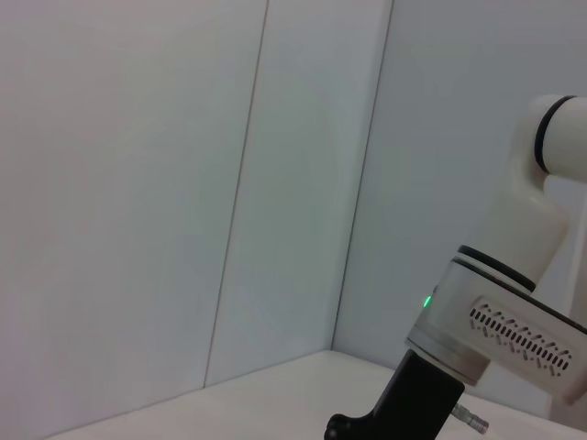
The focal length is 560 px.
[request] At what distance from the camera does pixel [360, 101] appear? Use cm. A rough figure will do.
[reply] 105 cm.
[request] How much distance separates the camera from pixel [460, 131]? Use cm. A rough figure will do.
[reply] 101 cm.
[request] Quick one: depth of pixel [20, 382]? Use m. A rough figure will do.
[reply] 0.53 m.
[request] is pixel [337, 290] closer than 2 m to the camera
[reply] Yes.
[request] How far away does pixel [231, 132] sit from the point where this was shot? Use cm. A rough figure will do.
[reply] 73 cm.
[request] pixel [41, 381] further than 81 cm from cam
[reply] No.
